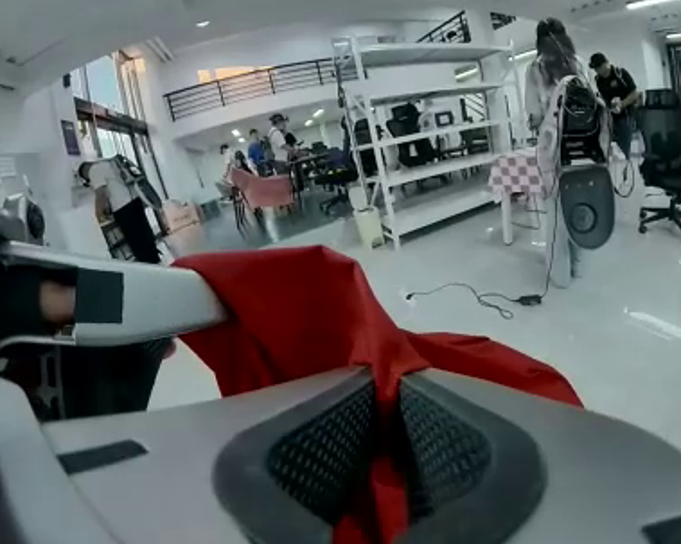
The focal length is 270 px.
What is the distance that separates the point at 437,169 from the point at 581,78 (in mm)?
1543

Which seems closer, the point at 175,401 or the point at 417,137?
the point at 175,401

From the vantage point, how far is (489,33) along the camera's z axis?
224.3 cm

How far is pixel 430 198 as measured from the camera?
286.3 cm

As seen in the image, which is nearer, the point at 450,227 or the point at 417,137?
the point at 417,137

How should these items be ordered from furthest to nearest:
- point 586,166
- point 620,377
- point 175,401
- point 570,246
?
point 175,401 > point 570,246 > point 586,166 > point 620,377

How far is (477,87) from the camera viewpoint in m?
2.105

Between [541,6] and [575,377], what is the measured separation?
4.670m

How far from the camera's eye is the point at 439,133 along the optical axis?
6.859ft

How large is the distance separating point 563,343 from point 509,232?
3.661 feet

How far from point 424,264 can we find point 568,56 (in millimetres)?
1650

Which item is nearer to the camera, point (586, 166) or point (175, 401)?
point (586, 166)

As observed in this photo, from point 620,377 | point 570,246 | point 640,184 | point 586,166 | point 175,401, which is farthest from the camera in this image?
point 640,184

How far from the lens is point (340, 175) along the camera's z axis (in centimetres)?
315.3

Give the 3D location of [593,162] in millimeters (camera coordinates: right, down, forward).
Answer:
(1270, -537, 935)

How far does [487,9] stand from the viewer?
2.105 metres

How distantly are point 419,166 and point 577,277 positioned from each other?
6.656 feet

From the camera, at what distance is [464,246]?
2.084 m

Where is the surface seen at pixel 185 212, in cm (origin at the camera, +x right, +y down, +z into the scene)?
(-343.9, -122.1, 568.9)

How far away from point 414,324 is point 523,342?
598 millimetres

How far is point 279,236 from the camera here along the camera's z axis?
9.661ft

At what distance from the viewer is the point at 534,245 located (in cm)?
176.2

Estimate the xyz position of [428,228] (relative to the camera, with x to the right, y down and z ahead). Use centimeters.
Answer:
(89.3, -43.6, 263.8)
